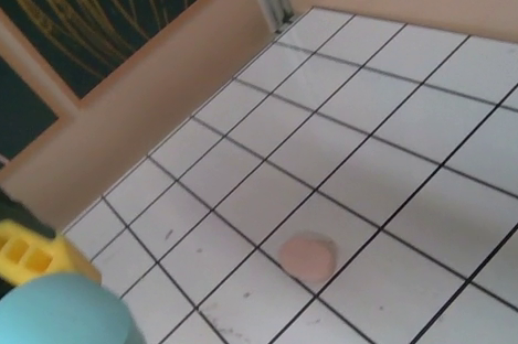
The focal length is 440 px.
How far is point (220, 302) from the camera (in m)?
0.49
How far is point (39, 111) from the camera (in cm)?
67.7
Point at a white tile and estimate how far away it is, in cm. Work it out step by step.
Position in the image: (456, 219)
Edge pixels: (419, 193), (498, 242)
Apparent span = √((498 − 419)² + (242 − 193)²) = 93 px
True span ≈ 9.0 cm
Distance = focal length × true span ÷ apparent span = 440 × 9.0 ÷ 93 = 42.6 cm
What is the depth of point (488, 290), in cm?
37.9
